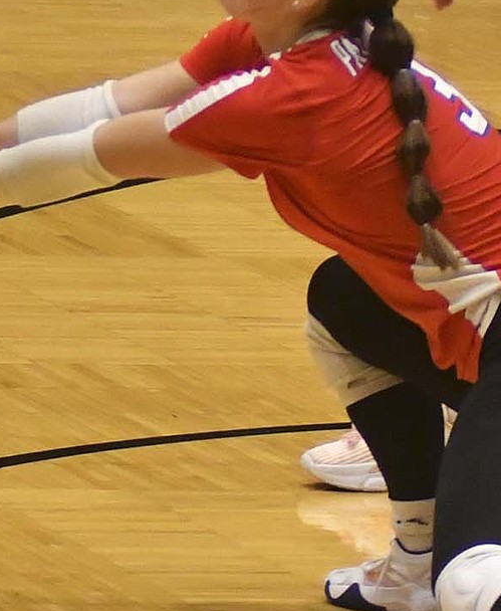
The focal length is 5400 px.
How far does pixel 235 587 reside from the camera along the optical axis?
6915mm

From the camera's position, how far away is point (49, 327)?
28.7 feet

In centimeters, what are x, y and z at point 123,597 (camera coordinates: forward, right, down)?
(679, -16, 37)

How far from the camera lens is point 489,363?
633 cm

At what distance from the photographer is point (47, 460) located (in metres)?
7.63

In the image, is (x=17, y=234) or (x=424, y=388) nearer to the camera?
(x=424, y=388)

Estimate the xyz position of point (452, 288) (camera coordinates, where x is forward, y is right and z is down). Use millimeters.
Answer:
(6327, 236, -19)

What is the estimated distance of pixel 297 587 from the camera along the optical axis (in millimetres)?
6952

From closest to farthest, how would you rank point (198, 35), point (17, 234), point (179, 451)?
point (179, 451), point (17, 234), point (198, 35)

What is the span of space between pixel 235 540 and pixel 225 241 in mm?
2607

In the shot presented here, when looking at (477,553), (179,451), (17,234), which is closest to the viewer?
(477,553)

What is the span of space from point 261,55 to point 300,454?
3.76ft

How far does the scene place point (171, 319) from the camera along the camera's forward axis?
8893mm

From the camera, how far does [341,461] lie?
25.0ft

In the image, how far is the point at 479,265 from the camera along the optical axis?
634 cm

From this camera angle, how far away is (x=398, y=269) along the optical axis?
251 inches

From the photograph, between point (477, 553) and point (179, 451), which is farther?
point (179, 451)

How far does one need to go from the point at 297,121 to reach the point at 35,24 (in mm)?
6435

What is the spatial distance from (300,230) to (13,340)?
84.3 inches

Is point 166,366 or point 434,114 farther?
point 166,366

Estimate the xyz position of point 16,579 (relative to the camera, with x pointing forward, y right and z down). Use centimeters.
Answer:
(684, -30, 35)

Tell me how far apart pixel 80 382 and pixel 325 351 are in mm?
1482

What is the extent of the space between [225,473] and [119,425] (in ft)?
1.04
